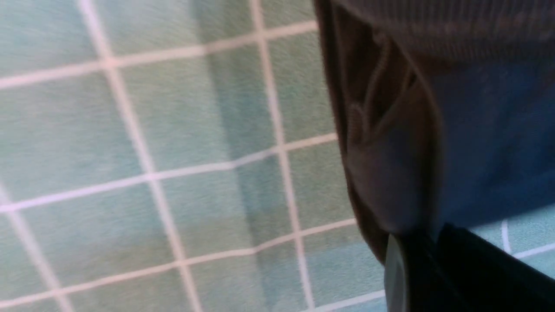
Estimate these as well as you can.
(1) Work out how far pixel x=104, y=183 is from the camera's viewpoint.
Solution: 13.5 cm
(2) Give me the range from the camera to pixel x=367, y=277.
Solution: 18.0 cm
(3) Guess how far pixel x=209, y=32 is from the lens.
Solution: 11.9 cm
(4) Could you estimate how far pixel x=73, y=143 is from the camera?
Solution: 12.7 cm
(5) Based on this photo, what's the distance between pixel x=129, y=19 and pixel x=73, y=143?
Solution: 4.4 cm
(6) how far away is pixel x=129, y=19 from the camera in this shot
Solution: 11.3 cm
